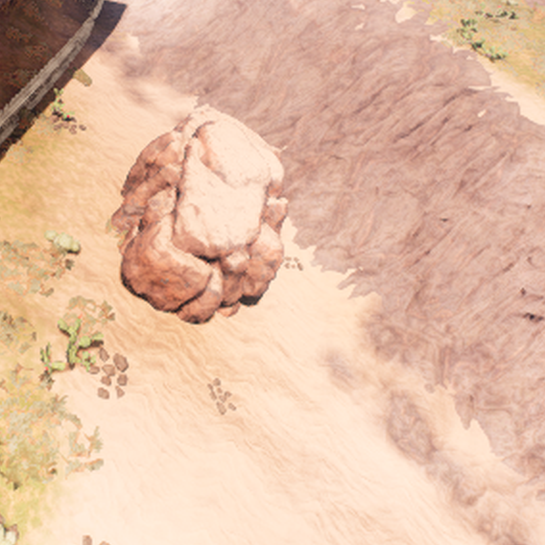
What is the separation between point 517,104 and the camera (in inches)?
559

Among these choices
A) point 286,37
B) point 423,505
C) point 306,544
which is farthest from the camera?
point 286,37

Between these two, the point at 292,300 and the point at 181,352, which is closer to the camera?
the point at 181,352

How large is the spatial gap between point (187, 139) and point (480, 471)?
7835 mm

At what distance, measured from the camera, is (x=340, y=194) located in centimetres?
1429

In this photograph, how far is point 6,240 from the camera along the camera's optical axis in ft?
30.7

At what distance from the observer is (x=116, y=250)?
35.2 feet

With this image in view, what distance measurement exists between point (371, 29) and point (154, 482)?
41.1ft

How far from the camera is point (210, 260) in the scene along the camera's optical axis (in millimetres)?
10375

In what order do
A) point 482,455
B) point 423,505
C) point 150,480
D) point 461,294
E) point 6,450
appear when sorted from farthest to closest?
point 461,294
point 482,455
point 423,505
point 150,480
point 6,450

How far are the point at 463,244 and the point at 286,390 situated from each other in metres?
5.20

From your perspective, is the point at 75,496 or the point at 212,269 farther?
the point at 212,269

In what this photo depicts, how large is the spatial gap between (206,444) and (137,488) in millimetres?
1364

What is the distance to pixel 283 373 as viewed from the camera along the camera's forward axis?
36.4ft

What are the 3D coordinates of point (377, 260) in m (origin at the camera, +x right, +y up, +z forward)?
(2.10, 0.39, 13.95)

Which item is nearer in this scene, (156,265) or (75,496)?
(75,496)

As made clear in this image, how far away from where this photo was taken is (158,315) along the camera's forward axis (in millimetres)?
10298

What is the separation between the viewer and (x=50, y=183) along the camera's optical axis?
10877mm

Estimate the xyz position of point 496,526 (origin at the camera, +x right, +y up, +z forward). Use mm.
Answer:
(3307, -3783, 11526)

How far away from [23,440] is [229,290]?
4322 mm

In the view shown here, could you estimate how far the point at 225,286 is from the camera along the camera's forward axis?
1066 cm

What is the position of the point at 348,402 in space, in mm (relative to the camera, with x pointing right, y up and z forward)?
(1158, -2070, 11576)

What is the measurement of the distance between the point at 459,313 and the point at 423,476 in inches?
138
